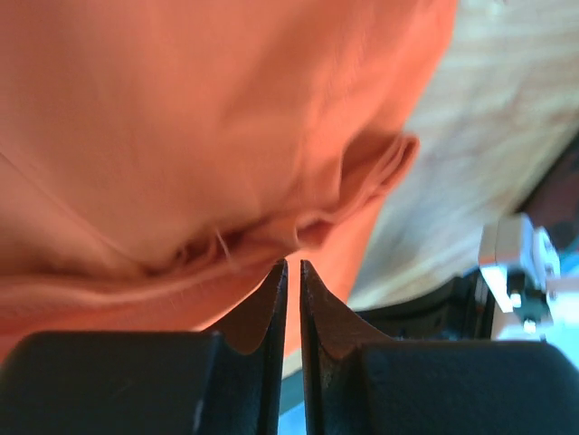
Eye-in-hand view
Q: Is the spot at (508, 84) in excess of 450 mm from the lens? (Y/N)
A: N.
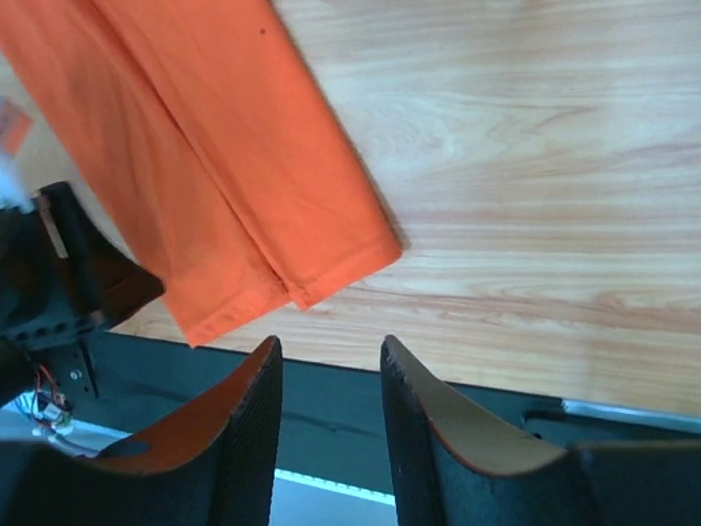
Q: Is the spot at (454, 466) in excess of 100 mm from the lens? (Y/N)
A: N.
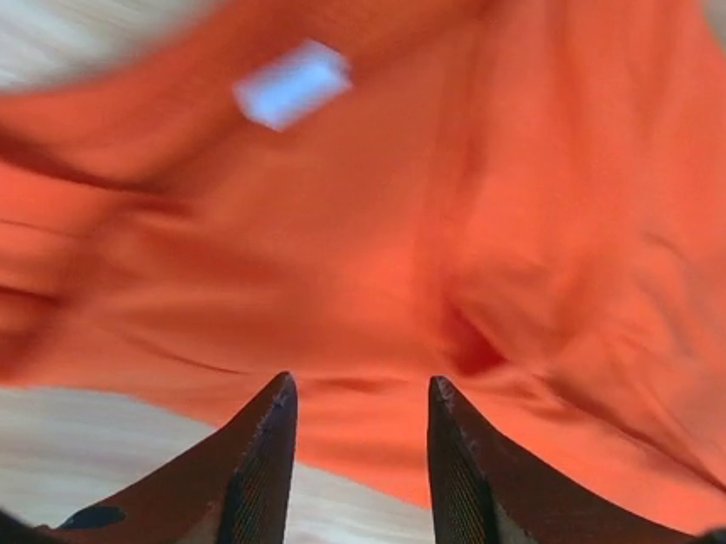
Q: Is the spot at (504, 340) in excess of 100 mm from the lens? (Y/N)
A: Y.
